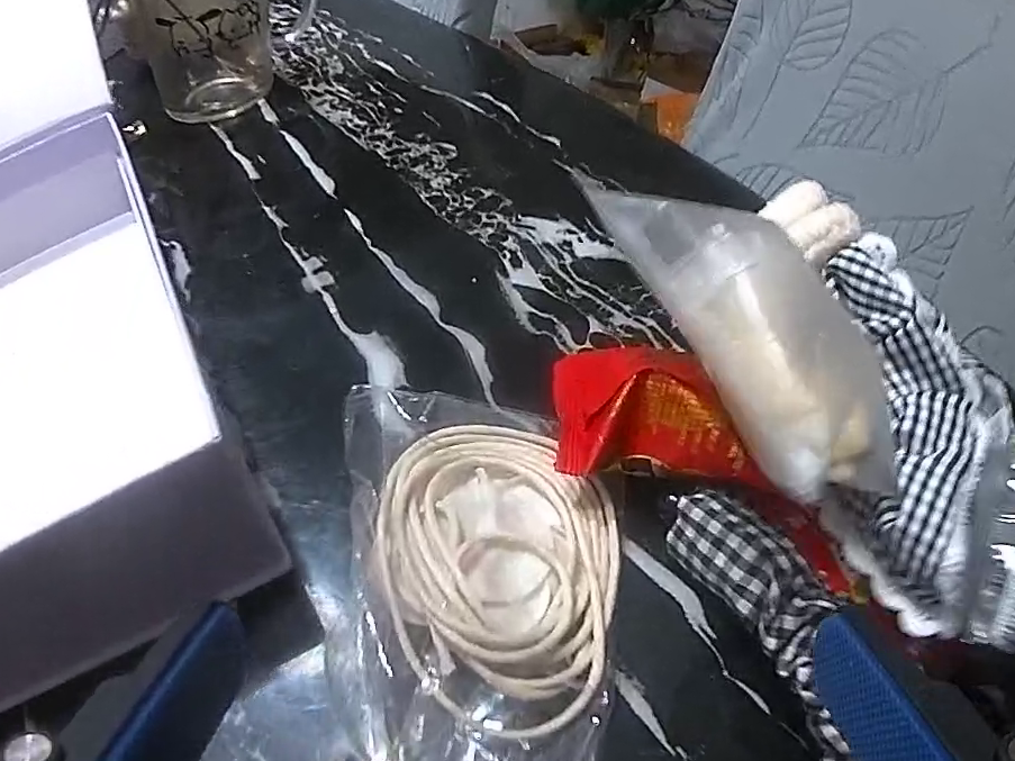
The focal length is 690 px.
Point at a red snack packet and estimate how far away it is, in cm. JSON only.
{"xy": [627, 407], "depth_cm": 17.4}
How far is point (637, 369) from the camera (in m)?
0.174
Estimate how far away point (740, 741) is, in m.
0.153
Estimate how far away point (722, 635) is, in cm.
17.2
